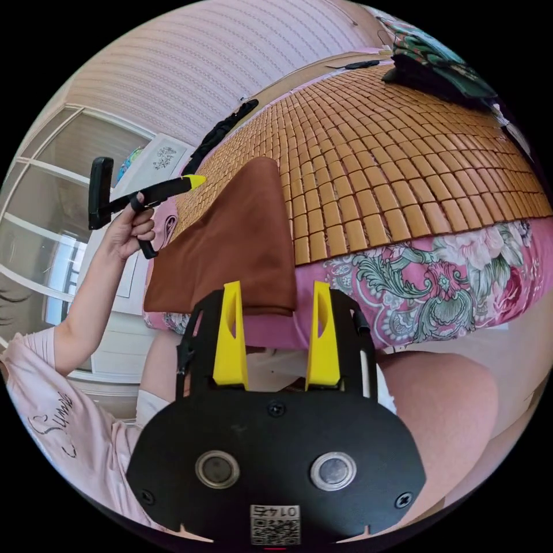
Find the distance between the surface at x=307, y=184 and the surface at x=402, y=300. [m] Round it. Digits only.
0.22
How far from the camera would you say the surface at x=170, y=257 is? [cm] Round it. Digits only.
46
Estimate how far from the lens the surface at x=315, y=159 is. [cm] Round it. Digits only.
23
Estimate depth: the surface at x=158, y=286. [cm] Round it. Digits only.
48
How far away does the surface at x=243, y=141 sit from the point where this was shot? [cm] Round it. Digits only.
48
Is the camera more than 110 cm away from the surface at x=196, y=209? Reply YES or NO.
NO
